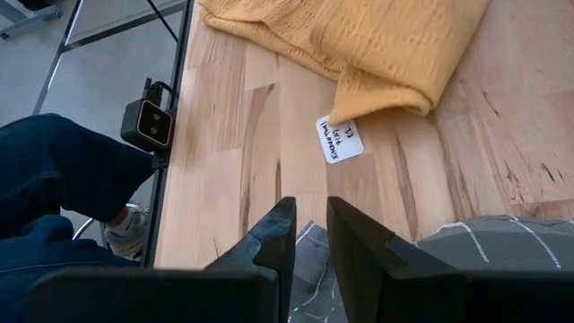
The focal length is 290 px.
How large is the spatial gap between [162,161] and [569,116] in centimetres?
37.8

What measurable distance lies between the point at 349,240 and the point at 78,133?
71.8cm

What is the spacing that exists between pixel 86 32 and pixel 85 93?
599mm

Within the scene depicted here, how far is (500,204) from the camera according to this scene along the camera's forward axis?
0.209 m

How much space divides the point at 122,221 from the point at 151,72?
3.577 ft

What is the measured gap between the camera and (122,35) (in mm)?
1855

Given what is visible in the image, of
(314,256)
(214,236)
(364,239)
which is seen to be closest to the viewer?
(364,239)

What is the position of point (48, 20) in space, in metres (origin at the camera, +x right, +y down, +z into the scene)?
(-1.899, -1.134, 2.321)

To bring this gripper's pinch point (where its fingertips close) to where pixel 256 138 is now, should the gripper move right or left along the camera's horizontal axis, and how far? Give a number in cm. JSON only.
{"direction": "left", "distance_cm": 4.0}

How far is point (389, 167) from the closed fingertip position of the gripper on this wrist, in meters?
0.159

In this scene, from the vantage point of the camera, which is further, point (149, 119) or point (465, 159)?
point (149, 119)

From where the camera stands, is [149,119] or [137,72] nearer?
[149,119]

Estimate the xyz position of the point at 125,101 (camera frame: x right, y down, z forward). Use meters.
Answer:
(-0.879, -0.327, 1.590)

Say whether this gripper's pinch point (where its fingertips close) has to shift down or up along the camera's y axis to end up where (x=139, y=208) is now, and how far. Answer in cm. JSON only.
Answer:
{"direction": "down", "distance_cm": 11.7}

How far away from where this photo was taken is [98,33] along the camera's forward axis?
197.4 centimetres

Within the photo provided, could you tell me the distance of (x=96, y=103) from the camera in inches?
66.27

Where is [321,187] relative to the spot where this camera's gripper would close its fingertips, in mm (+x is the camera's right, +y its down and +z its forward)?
(22, 5, 153)

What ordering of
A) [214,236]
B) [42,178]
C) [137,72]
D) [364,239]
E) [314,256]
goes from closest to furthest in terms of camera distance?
[364,239], [314,256], [214,236], [42,178], [137,72]

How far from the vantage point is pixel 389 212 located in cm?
23.4

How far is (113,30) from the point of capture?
6.291 ft

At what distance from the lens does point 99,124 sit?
1.602m

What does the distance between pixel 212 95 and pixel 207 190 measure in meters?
0.121

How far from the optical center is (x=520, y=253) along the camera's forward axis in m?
0.155

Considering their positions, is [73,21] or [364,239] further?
[73,21]

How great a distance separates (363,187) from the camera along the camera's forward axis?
249 millimetres

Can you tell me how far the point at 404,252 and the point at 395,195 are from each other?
7.26 inches

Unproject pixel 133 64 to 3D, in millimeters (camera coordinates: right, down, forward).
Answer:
(-890, -569, 1695)
